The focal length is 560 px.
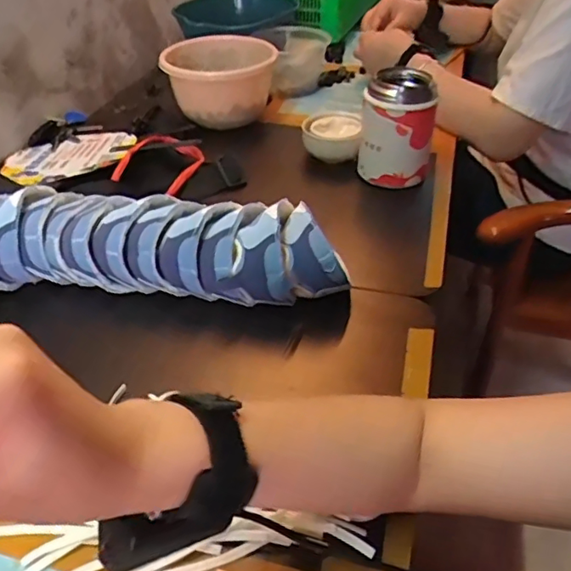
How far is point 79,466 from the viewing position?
0.208 metres

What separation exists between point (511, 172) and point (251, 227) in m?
0.631

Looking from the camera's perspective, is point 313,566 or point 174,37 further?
point 174,37

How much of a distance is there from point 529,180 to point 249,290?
0.664m

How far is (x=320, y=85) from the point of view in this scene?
1101mm

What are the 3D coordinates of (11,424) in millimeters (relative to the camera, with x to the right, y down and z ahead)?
(-90, 46, 185)

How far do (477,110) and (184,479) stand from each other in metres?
0.748

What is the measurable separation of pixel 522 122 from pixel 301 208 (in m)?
0.477

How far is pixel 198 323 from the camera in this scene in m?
0.586

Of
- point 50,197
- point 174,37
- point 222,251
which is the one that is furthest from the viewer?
point 174,37

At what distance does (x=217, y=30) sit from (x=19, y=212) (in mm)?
659

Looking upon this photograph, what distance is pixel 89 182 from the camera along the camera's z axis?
0.709 m

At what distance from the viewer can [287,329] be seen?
22.54 inches

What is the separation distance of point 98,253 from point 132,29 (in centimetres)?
66.7

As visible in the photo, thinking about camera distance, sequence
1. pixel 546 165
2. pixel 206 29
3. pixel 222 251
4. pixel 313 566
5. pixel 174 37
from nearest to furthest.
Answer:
1. pixel 313 566
2. pixel 222 251
3. pixel 546 165
4. pixel 206 29
5. pixel 174 37

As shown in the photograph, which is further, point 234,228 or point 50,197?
point 50,197

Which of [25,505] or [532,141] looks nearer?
[25,505]

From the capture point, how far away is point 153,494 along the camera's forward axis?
0.243m

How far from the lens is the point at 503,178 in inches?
39.53

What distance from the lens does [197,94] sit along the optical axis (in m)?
0.860

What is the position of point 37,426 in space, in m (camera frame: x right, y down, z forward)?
(-0.084, 0.048, 0.191)

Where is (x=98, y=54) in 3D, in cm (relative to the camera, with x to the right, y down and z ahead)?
(-32.1, -39.6, 96.8)

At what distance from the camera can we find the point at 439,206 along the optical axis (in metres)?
0.932
